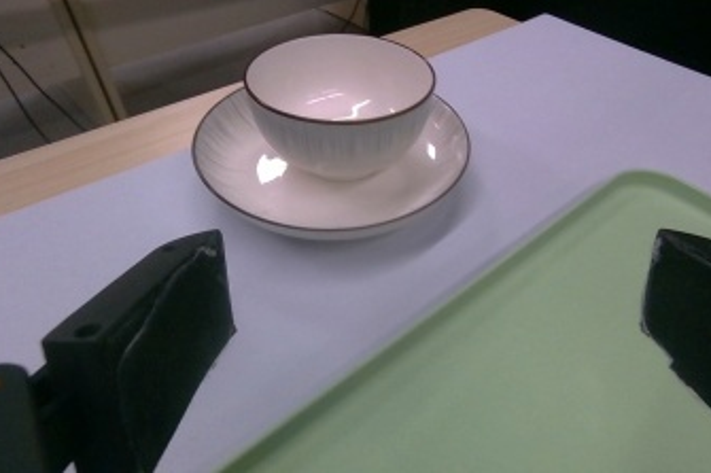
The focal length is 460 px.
Q: Quick check: is the white bowl at (340,85) less than 6.4 inches wide?
A: yes
Q: Pretend the robot grabs the tray at (527,382) and brings it to the white bowl at (340,85). Does the gripper carry it left or right in the frame?
A: left
Q: Keeping the shallow white plate at (308,206) where it is, which way must the tray at (527,382) be moved to reach it, right or left?
A: left
Q: Quick one: is the tray at (527,382) farther from the lens than the white bowl at (340,85), or closer?
A: closer
Q: Relative to the tray at (527,382), is the white bowl at (340,85) up or down in the image?
A: up
Q: To get the white bowl at (340,85) onto the shallow white plate at (308,206), is the required image direction down or up?
A: down
